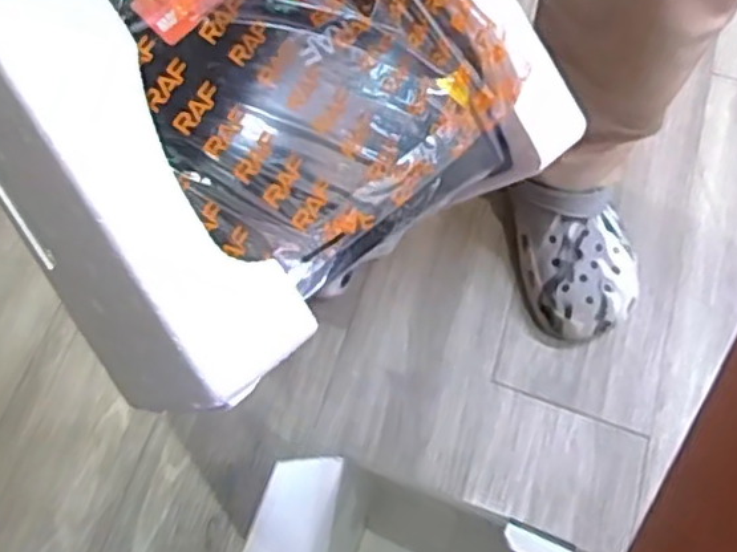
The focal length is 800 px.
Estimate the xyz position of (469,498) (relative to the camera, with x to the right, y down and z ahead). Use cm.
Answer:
(8.6, 20.8, 82.6)

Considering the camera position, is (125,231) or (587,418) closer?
(125,231)

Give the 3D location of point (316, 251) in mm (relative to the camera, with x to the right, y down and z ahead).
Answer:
(-23, -11, 334)

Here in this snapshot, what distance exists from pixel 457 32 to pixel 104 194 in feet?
0.673

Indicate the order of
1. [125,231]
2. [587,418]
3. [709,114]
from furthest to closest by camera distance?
1. [709,114]
2. [587,418]
3. [125,231]

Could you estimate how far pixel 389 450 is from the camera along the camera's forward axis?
2.744 ft

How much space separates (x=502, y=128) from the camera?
1.377ft

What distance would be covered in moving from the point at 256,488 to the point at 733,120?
690mm

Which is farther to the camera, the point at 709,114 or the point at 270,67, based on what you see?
the point at 709,114

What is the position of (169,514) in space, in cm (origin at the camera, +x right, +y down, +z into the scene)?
(-19.5, 22.9, 77.4)

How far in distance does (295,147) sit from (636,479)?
2.078 feet

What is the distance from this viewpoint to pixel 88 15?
28.5 cm

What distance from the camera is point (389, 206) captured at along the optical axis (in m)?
0.357

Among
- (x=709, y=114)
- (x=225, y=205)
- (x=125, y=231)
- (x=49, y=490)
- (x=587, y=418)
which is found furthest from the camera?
(x=709, y=114)

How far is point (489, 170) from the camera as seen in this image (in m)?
0.419

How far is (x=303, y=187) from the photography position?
0.331m

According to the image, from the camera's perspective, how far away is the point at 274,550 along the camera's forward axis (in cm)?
52.1

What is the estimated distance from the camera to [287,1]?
34.3 centimetres

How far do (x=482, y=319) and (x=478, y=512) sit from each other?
0.197 metres

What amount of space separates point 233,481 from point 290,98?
0.546 metres

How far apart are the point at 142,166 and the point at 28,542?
593 millimetres

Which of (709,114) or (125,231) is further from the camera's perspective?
(709,114)

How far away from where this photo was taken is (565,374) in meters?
0.893
